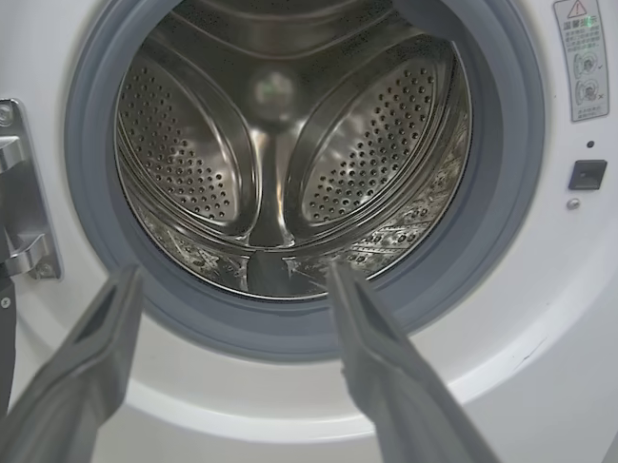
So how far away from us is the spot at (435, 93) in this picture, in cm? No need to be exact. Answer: 73 centimeters
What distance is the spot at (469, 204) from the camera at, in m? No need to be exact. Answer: 0.40 meters
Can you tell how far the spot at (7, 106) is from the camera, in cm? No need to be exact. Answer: 30 centimeters
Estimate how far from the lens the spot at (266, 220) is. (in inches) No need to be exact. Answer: 31 inches
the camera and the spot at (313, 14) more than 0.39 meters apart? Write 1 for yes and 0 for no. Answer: 1
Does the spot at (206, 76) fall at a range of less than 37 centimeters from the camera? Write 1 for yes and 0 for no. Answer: 0
